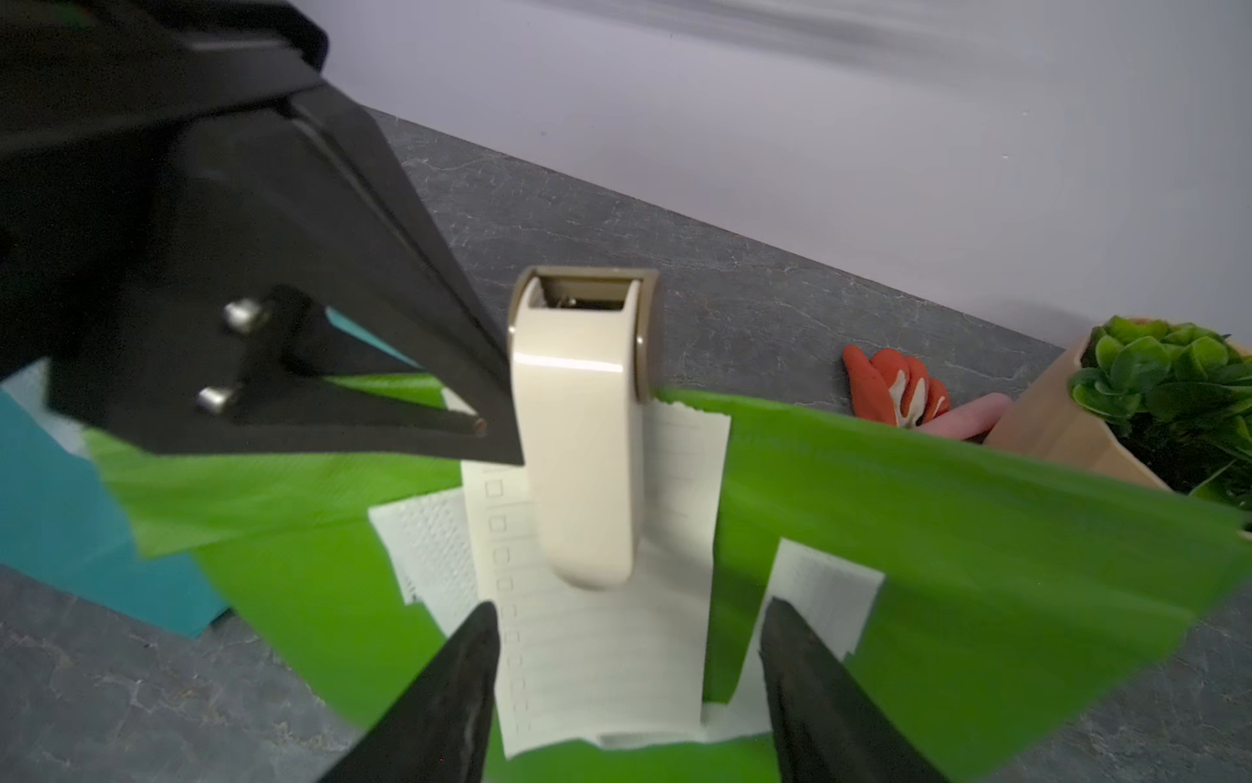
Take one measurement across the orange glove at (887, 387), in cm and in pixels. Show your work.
Physical size: about 7.9 cm
Edge pixels: (850, 385), (947, 392)
Size in the image = sqrt((947 - 850)^2 + (392 - 385)^2) = 97 px
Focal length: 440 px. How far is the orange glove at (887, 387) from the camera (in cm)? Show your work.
Depth = focal length * physical size / size in the image = 440 * 7.9 / 97 = 35.8 cm
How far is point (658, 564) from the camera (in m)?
0.12
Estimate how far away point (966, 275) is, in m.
0.41
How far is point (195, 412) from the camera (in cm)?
7.9
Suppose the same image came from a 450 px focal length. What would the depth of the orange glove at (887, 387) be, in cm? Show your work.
Depth = focal length * physical size / size in the image = 450 * 7.9 / 97 = 36.6 cm
